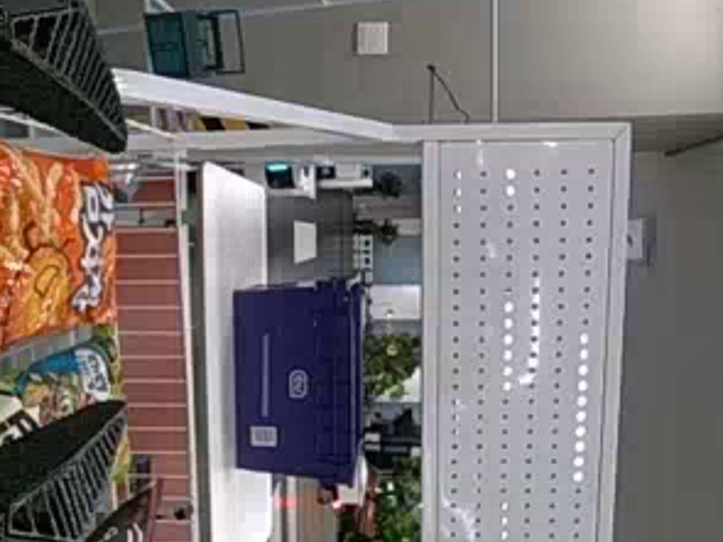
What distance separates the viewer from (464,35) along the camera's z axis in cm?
210.4

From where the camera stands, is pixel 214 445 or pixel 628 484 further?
pixel 628 484

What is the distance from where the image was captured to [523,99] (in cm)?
210.6

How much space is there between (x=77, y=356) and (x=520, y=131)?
0.43m

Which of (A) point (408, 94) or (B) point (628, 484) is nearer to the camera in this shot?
(A) point (408, 94)

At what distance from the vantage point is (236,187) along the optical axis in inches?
58.61

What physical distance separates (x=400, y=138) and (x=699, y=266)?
2599 millimetres

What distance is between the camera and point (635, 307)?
3182mm

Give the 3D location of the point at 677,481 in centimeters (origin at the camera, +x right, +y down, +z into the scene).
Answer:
(159.7, 106.9, 274.3)

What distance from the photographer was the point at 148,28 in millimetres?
1644

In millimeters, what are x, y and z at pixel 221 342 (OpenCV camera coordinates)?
(-362, 184, 1353)

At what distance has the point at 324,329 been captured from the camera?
4.556 ft

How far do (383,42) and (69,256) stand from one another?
6.500 ft

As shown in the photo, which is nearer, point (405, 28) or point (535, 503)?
point (535, 503)

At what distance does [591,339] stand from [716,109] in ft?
6.56

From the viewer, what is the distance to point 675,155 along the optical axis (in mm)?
2770

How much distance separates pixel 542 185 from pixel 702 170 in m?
2.51

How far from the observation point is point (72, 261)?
0.39m

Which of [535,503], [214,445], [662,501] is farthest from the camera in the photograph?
[662,501]

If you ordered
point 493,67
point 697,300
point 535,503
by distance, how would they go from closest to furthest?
point 535,503 < point 493,67 < point 697,300

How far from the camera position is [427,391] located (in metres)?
0.55

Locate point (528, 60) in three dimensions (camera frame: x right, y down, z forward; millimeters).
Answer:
(645, -821, 2099)

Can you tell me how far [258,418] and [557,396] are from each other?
103.5 centimetres
